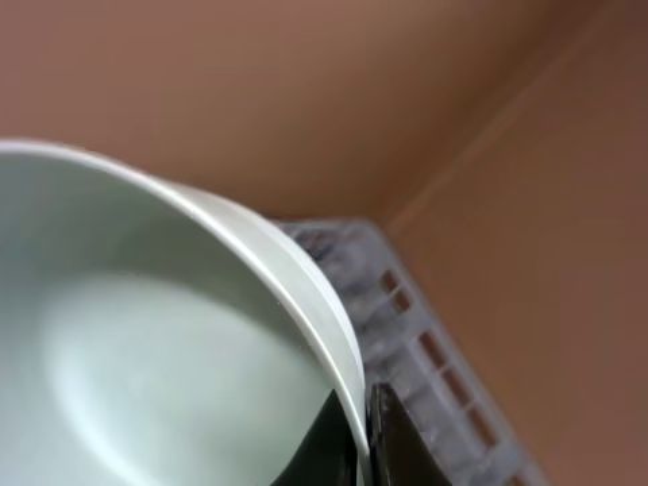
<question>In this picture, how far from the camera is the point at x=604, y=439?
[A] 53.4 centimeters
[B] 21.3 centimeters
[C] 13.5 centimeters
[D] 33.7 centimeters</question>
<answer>A</answer>
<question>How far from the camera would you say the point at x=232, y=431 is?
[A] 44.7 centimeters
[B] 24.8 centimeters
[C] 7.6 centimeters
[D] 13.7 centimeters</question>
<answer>D</answer>
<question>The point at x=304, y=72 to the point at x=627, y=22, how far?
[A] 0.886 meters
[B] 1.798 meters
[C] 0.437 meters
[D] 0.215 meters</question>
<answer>C</answer>
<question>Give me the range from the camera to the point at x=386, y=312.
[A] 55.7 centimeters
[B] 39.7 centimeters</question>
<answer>A</answer>
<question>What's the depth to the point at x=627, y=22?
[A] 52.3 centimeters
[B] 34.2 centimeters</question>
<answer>A</answer>
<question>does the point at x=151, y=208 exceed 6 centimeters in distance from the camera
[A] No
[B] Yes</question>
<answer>B</answer>
